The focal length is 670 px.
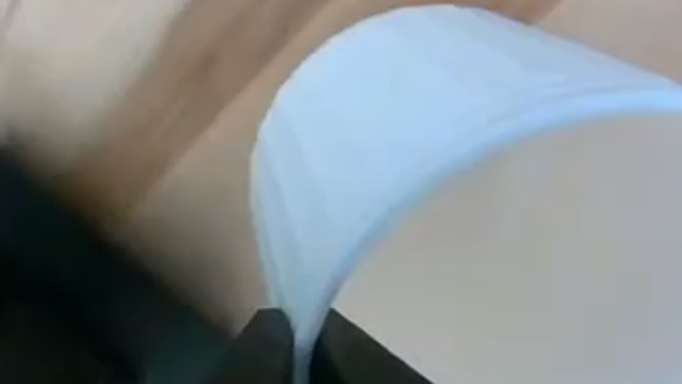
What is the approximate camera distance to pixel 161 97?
200mm

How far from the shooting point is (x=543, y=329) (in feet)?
0.516

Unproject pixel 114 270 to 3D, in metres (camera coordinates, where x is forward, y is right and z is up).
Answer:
(0.196, -0.070, -0.024)

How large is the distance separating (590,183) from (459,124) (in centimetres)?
6.7

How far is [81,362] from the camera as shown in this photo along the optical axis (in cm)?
17.5

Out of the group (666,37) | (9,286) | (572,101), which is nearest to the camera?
(572,101)

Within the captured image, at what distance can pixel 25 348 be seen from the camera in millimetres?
160

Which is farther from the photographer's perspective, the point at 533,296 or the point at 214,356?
the point at 214,356

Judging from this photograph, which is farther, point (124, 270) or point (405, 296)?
point (124, 270)

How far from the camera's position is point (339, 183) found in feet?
0.355

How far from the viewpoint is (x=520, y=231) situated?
0.164m

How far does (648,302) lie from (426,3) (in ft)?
0.324

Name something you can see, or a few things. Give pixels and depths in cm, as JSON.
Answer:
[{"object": "white mug", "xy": [553, 280], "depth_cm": 16.0}]

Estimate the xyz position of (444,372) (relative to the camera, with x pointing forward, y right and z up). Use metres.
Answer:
(0.149, 0.022, -0.040)

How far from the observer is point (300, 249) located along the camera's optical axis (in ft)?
0.346

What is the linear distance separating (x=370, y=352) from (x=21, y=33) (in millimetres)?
159

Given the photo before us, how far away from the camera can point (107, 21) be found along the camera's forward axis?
19.2 cm

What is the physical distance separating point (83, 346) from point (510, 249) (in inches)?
4.65
